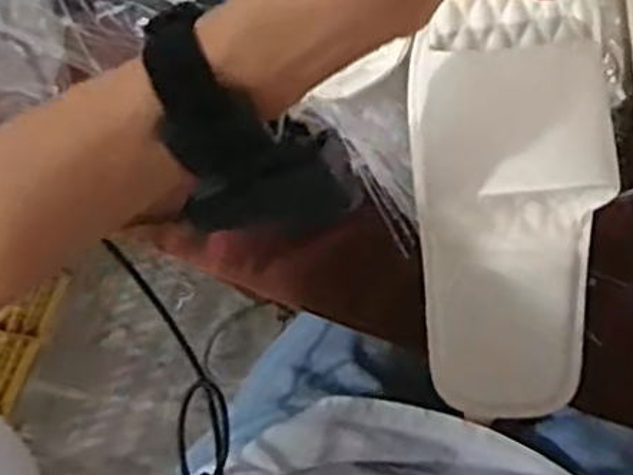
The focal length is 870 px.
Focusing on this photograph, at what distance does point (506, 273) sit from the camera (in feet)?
1.492

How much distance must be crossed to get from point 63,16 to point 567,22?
29.9 centimetres

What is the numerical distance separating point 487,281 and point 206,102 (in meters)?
0.202

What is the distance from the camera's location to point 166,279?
1322 mm

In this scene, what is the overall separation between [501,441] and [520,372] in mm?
230

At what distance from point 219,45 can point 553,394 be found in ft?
0.886

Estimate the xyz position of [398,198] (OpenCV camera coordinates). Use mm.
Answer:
(47, -22, 494)

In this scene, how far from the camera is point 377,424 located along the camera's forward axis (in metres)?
0.667

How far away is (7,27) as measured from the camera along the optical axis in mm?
539

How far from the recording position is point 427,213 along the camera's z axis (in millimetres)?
454

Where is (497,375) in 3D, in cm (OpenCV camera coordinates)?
(9.8, 7.5, 47.2)

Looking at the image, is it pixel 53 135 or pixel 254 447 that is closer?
pixel 53 135

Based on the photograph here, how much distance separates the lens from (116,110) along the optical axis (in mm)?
328

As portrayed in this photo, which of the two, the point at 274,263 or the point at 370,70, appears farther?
the point at 274,263

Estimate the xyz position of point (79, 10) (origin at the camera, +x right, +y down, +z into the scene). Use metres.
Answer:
(-0.142, -0.138, 0.538)

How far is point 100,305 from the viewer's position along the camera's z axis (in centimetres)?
138.2

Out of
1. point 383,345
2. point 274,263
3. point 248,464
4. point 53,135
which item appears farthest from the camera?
point 383,345

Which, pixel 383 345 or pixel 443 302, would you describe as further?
pixel 383 345

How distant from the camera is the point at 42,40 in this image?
1.762ft

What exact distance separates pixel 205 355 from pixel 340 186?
0.944 m

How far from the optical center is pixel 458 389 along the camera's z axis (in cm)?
47.9

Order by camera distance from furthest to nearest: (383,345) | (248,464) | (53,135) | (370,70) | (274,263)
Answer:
1. (383,345)
2. (248,464)
3. (274,263)
4. (370,70)
5. (53,135)

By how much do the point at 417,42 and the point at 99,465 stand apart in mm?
1075
